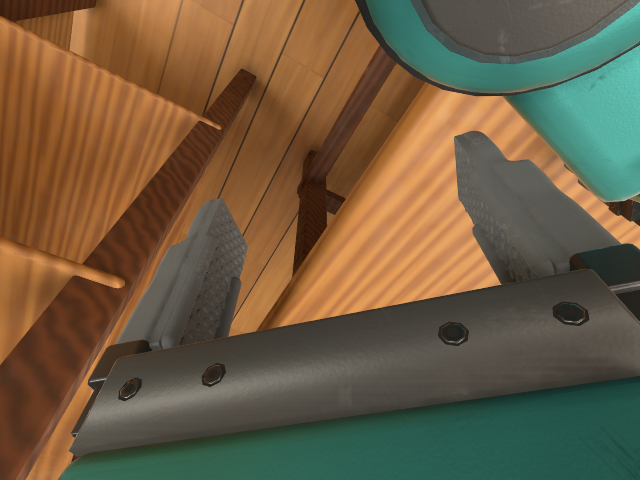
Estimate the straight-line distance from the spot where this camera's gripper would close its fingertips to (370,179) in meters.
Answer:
0.25

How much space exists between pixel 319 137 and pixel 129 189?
60.7cm

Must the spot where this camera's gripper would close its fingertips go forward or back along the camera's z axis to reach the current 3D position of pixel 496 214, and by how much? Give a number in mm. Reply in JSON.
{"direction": "back", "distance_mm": 54}

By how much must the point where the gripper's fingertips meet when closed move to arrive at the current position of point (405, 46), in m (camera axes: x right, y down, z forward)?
(0.015, -0.035, -0.053)

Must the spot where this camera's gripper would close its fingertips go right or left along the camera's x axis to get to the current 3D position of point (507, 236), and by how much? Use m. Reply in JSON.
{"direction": "right", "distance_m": 0.044}

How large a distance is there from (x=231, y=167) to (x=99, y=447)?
4.033 feet

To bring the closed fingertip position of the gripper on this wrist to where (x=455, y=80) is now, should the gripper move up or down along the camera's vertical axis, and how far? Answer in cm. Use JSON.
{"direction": "up", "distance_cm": 2.8}

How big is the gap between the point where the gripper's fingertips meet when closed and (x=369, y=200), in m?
0.26

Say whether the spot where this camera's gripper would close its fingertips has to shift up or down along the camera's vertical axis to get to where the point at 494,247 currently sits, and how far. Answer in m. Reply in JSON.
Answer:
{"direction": "down", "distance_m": 0.021}

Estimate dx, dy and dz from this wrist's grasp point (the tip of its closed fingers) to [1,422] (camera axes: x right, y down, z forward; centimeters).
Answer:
(-21.9, 13.9, 8.6)

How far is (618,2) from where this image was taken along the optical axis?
0.08m

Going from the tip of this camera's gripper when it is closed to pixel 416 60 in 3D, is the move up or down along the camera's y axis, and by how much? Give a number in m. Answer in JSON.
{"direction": "up", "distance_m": 0.032}

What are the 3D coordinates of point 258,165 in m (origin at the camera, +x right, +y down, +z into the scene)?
(-0.209, -0.253, 1.223)

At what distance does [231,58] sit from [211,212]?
1037mm

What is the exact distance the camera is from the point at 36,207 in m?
0.80

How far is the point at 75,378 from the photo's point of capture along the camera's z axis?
28.0 centimetres

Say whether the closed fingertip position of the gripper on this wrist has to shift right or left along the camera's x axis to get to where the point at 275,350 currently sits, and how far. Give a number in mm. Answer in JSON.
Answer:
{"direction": "left", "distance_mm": 17}

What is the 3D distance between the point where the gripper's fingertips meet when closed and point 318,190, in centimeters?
84.6

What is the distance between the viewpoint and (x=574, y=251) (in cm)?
7.7

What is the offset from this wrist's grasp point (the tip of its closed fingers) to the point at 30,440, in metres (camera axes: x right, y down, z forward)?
(-0.201, 0.151, 0.087)
